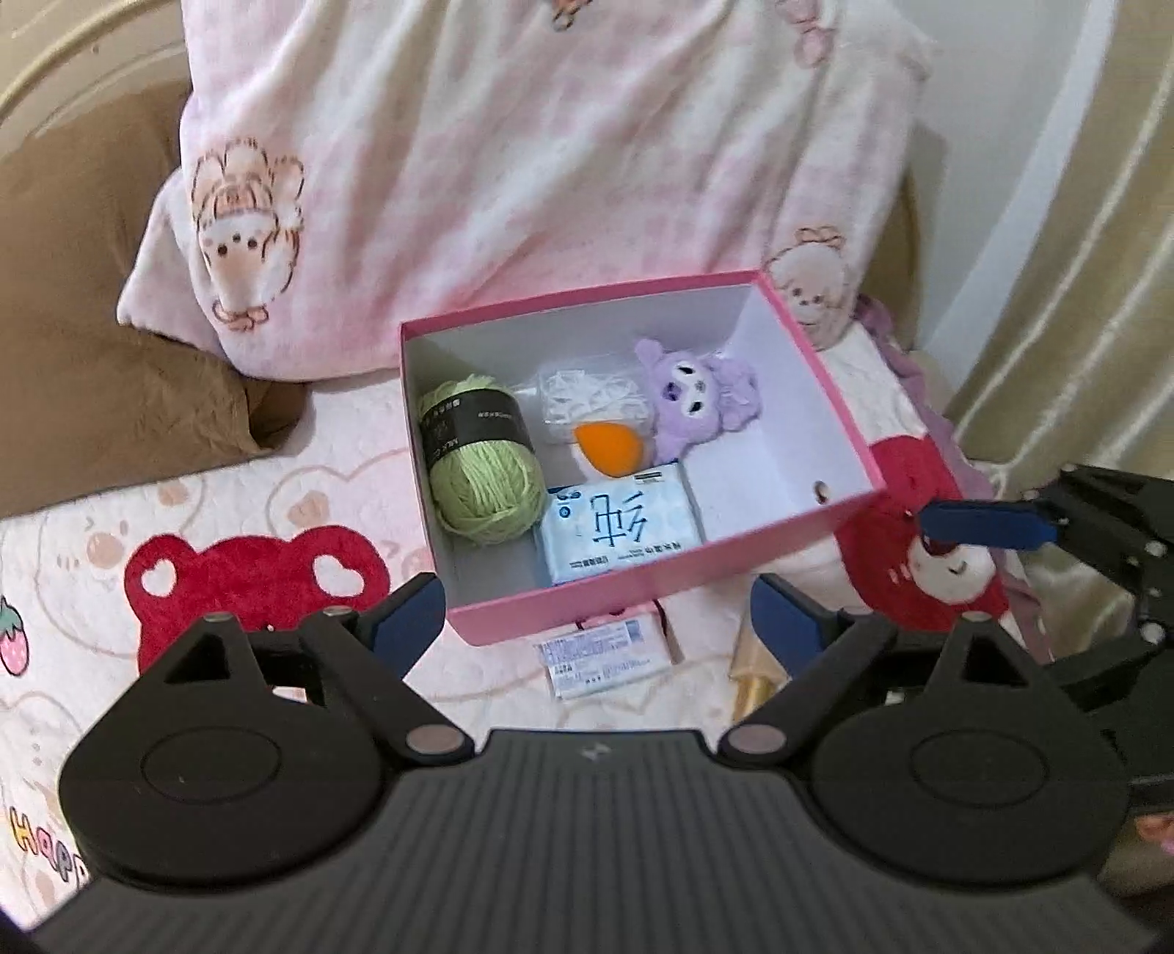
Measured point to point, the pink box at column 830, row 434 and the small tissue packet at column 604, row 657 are 22.4 centimetres apart.
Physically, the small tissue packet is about 8.4 centimetres in length.
